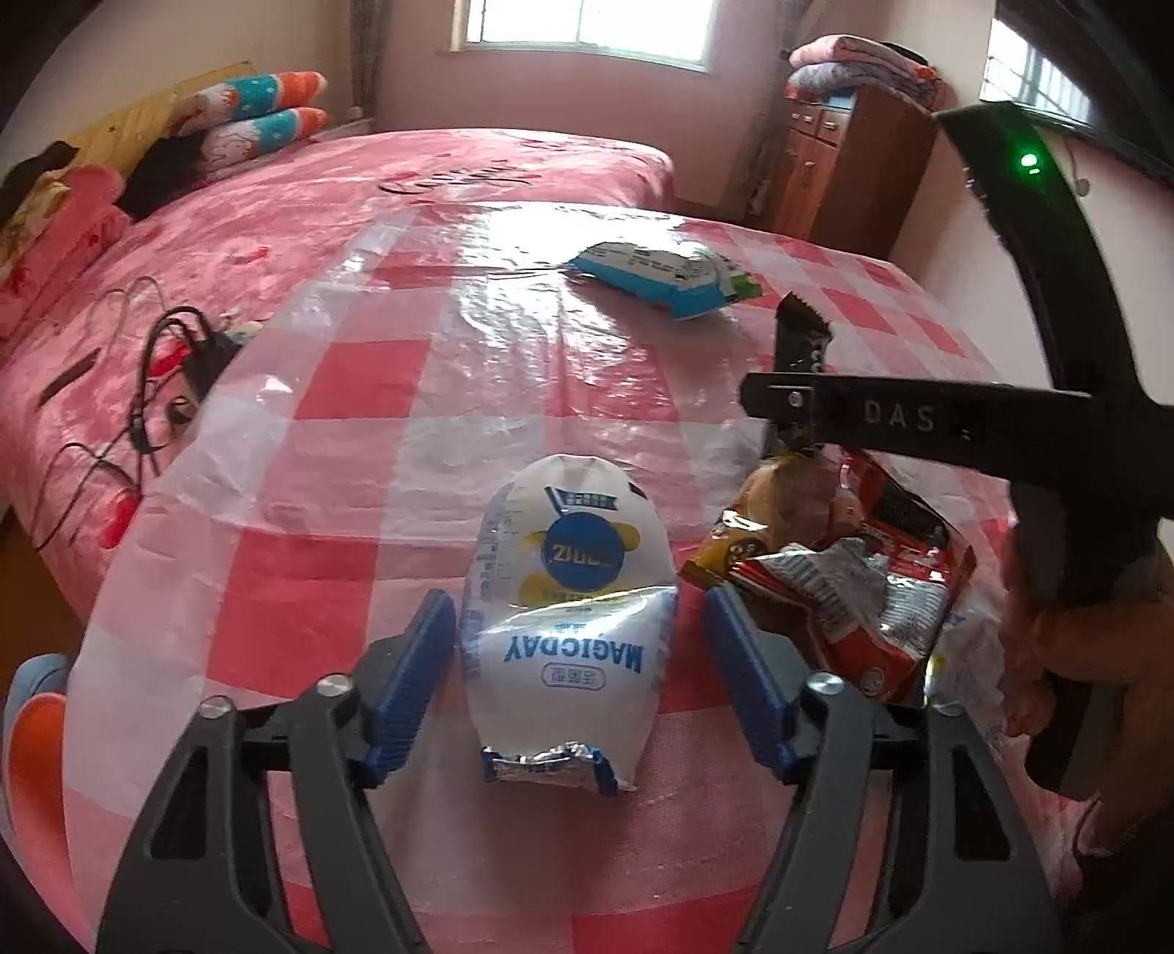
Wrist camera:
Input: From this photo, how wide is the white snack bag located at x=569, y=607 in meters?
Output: Around 0.053 metres across.
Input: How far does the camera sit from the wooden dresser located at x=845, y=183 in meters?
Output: Its depth is about 0.987 metres.
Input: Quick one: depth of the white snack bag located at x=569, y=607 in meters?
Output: Looks like 0.108 metres.
